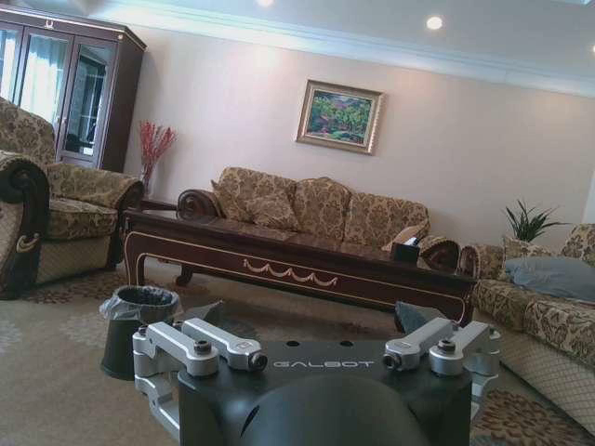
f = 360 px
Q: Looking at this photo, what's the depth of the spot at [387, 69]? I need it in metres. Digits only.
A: 3.72
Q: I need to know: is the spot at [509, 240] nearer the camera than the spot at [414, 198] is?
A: yes
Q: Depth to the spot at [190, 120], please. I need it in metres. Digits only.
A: 3.89
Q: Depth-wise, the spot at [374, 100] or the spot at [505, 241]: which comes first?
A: spot at [505, 241]
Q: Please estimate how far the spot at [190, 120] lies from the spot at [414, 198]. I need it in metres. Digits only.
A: 2.49
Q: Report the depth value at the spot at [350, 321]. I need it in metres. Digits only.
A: 2.46
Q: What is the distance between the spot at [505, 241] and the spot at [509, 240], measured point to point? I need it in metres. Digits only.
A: 0.02
